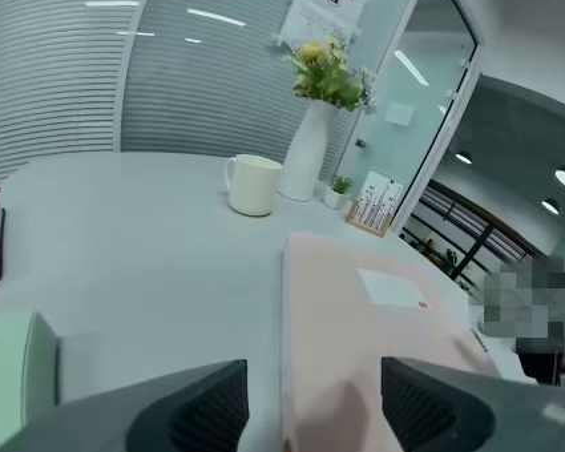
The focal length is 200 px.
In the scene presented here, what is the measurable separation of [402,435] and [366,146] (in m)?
2.27

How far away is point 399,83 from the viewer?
154.0cm

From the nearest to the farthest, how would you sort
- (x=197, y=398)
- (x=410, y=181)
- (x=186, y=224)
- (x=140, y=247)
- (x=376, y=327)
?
(x=197, y=398)
(x=376, y=327)
(x=140, y=247)
(x=186, y=224)
(x=410, y=181)

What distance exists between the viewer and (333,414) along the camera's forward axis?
7.9 centimetres

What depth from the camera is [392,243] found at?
1.407ft

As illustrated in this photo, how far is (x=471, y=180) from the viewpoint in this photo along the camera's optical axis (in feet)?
12.82

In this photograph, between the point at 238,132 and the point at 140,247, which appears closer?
the point at 140,247

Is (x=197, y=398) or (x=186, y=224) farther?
(x=186, y=224)

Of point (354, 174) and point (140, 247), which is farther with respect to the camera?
point (354, 174)

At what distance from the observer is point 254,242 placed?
29.2cm

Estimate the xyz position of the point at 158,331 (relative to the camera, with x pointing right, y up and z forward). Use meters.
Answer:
(-0.106, -0.083, 0.142)

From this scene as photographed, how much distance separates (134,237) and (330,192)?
422 millimetres

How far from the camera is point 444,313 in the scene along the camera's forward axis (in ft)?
0.58

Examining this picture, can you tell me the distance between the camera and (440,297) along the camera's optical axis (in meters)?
0.20

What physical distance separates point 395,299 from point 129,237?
1.078 ft

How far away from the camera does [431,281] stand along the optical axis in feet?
0.78

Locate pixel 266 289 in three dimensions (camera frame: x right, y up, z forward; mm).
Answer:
(-19, -70, 217)

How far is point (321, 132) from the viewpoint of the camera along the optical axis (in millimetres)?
435

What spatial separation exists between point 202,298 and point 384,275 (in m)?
0.21

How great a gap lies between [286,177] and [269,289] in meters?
0.33

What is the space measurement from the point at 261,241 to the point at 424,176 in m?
1.80

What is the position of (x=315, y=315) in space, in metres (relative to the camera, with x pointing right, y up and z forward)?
(0.025, -0.070, 0.144)

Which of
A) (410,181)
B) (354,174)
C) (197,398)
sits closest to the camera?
(197,398)
